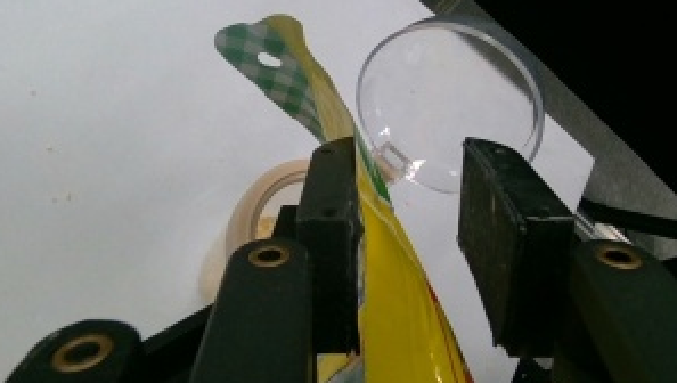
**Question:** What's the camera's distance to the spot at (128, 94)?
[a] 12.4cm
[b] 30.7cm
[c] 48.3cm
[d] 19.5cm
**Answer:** b

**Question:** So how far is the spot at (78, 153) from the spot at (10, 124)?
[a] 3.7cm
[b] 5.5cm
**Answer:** a

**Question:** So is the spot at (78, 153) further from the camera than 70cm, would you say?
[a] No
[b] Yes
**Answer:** a

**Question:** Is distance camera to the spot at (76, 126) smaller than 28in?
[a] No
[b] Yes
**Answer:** b

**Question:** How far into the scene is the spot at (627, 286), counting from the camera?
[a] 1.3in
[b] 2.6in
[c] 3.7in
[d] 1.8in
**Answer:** b

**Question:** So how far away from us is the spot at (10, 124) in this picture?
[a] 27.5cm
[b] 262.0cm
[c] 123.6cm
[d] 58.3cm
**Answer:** a

